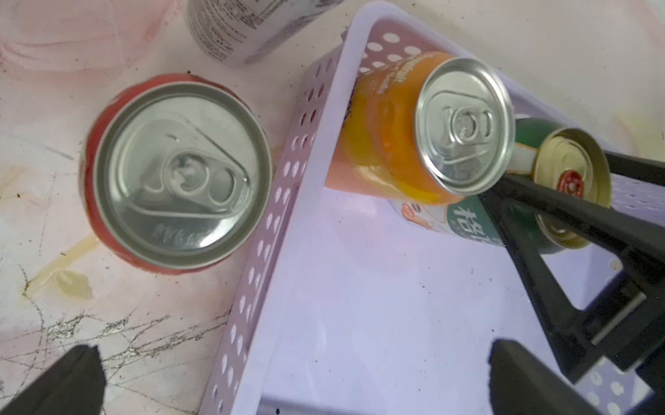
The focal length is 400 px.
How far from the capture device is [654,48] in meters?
0.447

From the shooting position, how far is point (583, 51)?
0.392 meters

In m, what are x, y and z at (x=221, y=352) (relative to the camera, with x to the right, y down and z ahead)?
(-0.065, 0.075, 0.240)

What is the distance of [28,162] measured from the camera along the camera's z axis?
193 mm

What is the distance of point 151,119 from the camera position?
11.9 cm

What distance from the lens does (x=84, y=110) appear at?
0.202 metres

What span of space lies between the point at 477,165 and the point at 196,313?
173 mm

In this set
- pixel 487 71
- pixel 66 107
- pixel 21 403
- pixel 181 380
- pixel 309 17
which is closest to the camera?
pixel 21 403

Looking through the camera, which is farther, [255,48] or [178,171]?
[255,48]

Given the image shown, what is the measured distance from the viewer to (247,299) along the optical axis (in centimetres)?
22.3

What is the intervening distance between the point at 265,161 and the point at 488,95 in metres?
0.106

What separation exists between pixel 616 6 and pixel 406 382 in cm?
39.9

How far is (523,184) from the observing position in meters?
0.195

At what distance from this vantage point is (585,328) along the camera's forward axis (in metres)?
0.181

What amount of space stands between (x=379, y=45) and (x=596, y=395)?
334mm

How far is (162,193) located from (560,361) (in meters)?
0.171

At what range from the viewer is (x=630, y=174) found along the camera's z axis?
216mm

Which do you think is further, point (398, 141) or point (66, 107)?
point (66, 107)

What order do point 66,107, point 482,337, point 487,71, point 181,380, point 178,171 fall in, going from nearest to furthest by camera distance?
1. point 178,171
2. point 487,71
3. point 66,107
4. point 181,380
5. point 482,337

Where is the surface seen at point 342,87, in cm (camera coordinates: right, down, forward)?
(0.4, -5.2, 18.2)

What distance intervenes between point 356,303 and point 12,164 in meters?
0.218

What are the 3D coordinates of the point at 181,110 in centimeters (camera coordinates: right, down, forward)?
(-4.9, -2.9, 12.3)

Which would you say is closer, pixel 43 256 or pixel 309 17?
pixel 309 17
